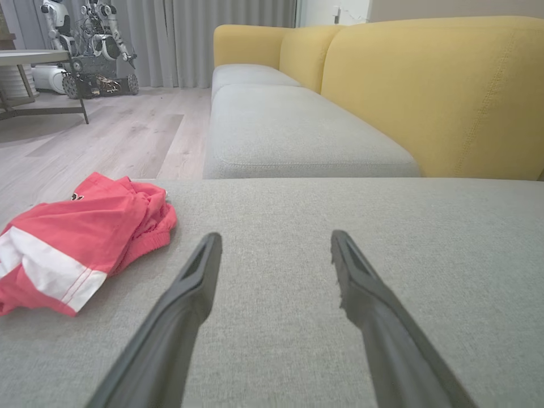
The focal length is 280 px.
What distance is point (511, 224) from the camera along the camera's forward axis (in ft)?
1.229

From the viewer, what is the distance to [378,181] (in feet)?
1.651

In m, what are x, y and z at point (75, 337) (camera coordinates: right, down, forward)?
(-0.161, 0.109, 0.217)

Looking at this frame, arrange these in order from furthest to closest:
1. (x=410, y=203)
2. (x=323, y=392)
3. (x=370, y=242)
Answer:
(x=410, y=203)
(x=370, y=242)
(x=323, y=392)

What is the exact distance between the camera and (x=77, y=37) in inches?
113.47

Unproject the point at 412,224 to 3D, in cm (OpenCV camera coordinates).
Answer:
(18.6, 2.7, 35.9)

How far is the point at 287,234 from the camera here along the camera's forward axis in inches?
13.13

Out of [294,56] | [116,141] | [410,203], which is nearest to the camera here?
[410,203]

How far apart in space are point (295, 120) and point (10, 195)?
3.929 ft

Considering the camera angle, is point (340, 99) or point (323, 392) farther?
point (340, 99)

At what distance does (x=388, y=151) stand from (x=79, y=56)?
3.241 m

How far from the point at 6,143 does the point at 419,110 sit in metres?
2.158

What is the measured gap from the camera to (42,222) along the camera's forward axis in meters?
0.245

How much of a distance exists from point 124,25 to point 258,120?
331.2 cm

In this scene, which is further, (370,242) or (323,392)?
(370,242)

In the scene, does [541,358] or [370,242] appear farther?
[370,242]

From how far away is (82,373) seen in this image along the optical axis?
0.637 feet

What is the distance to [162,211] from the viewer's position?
1.099 ft

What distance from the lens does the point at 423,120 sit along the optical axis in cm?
77.7

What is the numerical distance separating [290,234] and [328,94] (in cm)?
133.7

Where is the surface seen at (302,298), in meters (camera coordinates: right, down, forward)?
(0.029, 0.088, 0.254)

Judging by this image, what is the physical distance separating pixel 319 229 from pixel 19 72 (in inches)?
129.70

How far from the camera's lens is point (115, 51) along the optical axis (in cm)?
286.8
